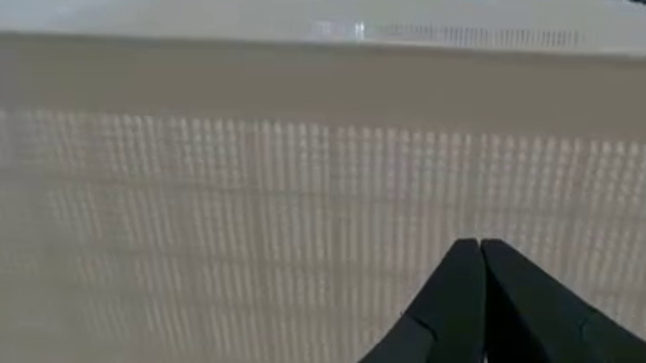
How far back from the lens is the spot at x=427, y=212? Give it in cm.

17.5

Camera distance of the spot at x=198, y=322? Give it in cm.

21.7

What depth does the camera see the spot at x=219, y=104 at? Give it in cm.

17.7

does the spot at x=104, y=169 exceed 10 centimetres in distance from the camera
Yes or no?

Yes.

